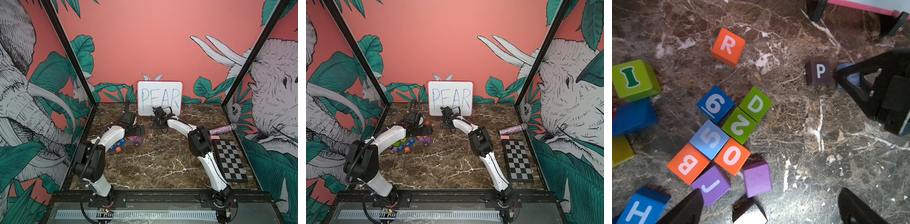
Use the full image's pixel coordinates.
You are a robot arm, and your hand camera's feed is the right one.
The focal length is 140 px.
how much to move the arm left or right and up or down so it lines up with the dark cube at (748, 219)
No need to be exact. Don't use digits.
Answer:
two centimetres left, eight centimetres down
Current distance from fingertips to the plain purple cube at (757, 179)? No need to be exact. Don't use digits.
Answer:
seven centimetres
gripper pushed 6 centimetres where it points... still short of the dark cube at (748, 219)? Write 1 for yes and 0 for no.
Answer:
0
